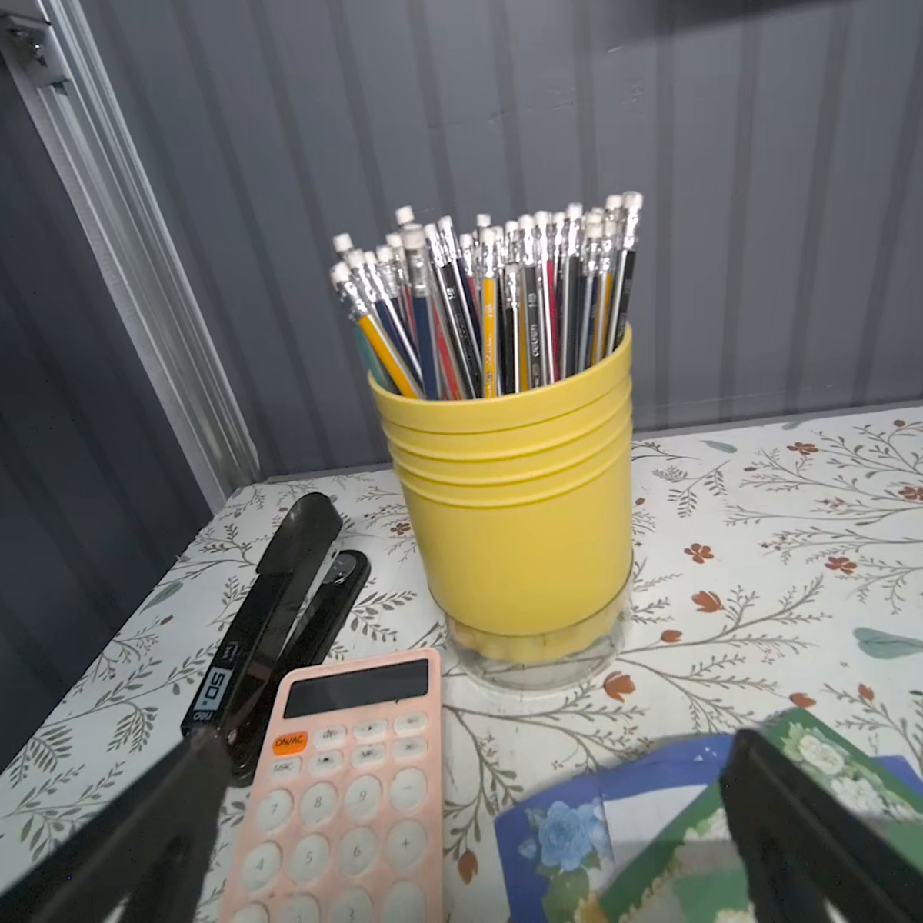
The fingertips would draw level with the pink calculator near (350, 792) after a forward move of 0.075m.
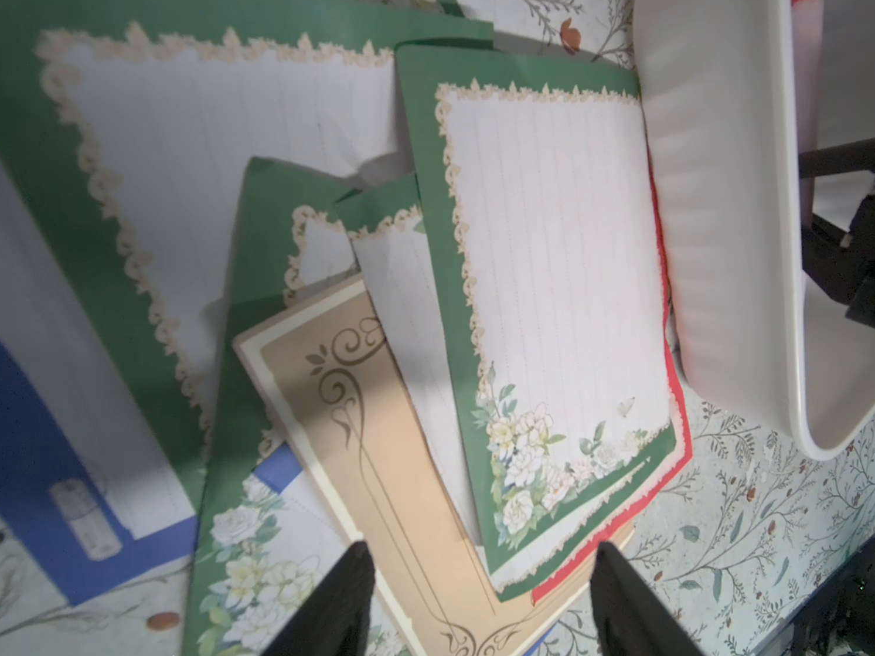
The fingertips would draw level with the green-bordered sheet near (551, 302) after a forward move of 0.075m.
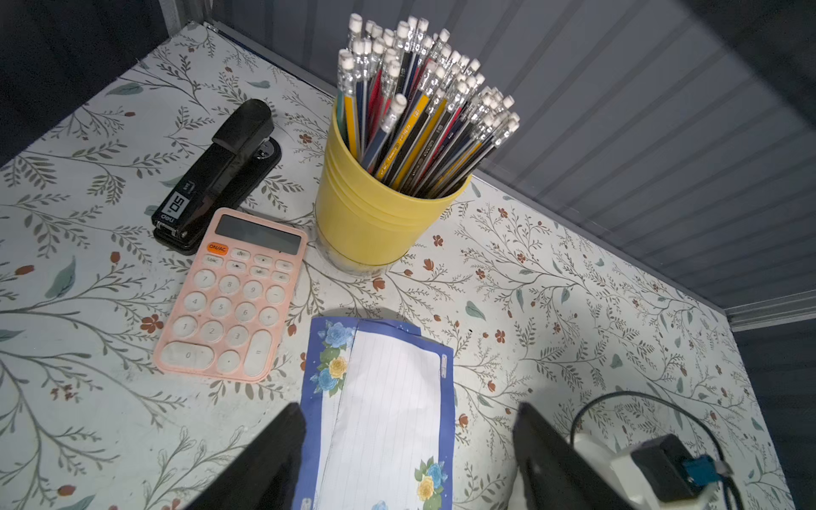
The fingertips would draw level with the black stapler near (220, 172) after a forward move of 0.198m.
